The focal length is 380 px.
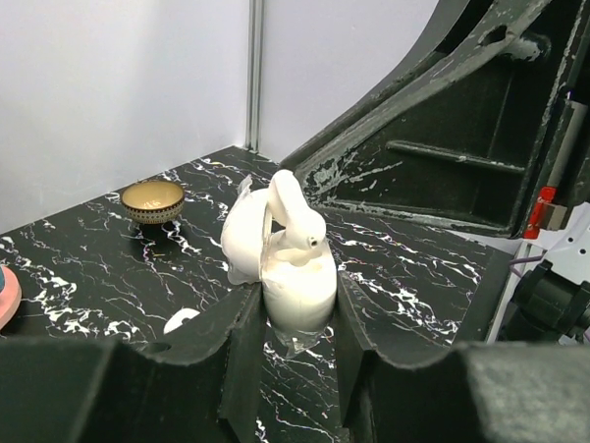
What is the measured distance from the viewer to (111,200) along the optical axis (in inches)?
30.56

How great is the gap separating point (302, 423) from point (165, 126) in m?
0.680

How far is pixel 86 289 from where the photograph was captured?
22.48 inches

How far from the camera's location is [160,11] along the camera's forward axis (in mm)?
738

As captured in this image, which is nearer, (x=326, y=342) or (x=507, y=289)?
(x=326, y=342)

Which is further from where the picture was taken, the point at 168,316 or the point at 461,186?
the point at 168,316

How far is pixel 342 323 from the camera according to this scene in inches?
4.58

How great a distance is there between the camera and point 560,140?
0.124m

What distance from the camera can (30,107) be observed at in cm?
62.2

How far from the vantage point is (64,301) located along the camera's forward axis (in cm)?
54.7

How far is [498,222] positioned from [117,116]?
0.771 m

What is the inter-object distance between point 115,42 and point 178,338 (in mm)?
760

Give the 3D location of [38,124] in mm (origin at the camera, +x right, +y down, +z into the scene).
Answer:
(-425, -161, 641)

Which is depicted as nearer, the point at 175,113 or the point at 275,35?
the point at 175,113

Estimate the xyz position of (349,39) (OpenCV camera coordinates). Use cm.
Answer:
(11.9, -39.1, 82.6)

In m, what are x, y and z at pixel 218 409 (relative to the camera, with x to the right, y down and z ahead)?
(-0.015, 0.038, 0.076)

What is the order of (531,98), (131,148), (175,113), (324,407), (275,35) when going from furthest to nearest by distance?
1. (275,35)
2. (175,113)
3. (131,148)
4. (324,407)
5. (531,98)

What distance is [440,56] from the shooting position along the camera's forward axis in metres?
0.136

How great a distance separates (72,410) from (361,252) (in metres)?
0.689

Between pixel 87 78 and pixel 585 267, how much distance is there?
2.640 ft

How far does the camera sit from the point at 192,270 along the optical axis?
0.625 metres

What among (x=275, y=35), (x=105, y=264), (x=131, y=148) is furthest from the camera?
(x=275, y=35)

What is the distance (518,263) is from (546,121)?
68.3cm
